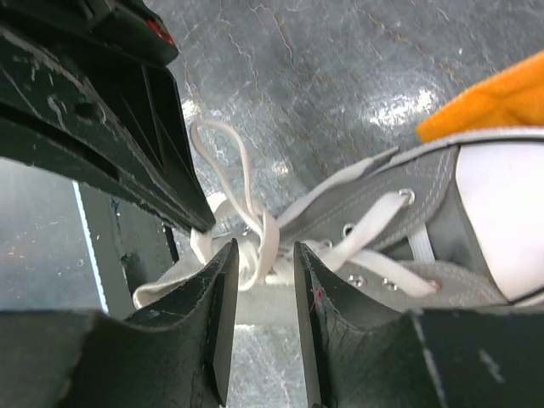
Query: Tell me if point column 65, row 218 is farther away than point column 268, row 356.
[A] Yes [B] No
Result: A
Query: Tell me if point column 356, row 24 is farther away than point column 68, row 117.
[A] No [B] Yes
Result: B
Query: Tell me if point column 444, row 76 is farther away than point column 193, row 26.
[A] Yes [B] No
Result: B
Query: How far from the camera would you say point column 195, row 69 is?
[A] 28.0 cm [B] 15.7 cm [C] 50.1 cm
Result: A
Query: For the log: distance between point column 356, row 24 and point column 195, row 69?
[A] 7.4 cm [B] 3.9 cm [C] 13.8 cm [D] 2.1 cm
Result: C
